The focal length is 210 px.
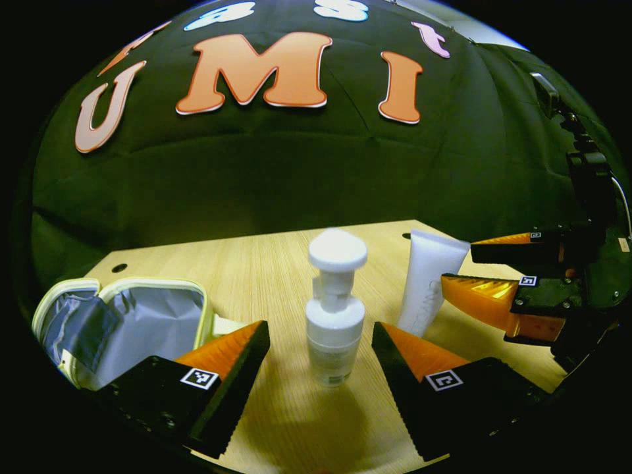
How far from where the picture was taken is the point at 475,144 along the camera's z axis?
61.8cm

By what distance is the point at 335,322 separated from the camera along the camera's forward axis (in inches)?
5.13

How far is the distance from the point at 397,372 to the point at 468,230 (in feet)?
3.311

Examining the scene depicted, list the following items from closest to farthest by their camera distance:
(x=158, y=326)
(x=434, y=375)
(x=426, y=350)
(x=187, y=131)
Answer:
1. (x=434, y=375)
2. (x=426, y=350)
3. (x=158, y=326)
4. (x=187, y=131)

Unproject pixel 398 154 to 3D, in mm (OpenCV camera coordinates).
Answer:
(260, -300, 587)

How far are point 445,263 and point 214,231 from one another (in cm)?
58.6

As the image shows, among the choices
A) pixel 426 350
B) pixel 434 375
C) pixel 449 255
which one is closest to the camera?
pixel 434 375

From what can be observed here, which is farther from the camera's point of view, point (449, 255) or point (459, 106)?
point (459, 106)

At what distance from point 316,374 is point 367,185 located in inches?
23.01

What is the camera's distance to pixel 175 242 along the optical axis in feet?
1.821

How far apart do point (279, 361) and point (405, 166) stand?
68.7 centimetres

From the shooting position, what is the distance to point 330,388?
193 mm

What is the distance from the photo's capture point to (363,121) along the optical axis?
50.7 centimetres

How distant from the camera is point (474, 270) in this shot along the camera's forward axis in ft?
1.372

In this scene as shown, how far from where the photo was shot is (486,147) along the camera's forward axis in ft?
2.073

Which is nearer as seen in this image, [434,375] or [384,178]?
[434,375]

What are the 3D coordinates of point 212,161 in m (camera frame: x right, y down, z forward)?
(-0.266, -0.222, 0.467)

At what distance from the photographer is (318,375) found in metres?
0.180

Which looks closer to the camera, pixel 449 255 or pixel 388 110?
pixel 449 255

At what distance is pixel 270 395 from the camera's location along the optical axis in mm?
180

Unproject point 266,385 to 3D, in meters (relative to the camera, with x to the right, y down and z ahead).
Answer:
(-0.063, 0.208, 0.195)

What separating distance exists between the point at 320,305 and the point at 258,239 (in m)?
0.492

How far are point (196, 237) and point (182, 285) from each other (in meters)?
0.350
